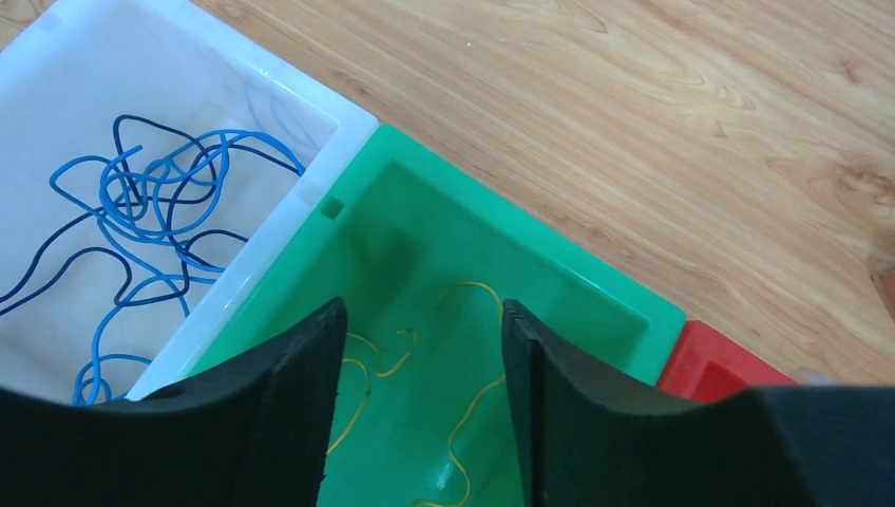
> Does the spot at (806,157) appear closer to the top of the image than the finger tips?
yes
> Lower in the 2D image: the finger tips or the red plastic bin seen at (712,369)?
the red plastic bin seen at (712,369)
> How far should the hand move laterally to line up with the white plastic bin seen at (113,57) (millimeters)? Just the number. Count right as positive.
-122
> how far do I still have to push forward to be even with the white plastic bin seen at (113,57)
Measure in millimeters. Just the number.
87
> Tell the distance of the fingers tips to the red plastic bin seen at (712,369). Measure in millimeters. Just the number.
94
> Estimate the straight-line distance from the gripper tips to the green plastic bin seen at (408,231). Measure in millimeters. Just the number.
69
